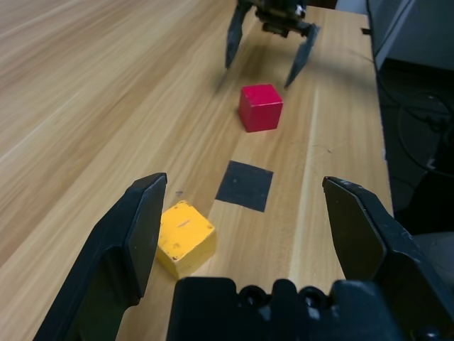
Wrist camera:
Query: How wide is the red block at pixel column 260, row 102 from the gripper's point of view, in meters?
Result: 0.053
Query: Between the red block at pixel column 260, row 102 and the yellow block at pixel column 186, row 244, which is nearer the lens?
Result: yellow block
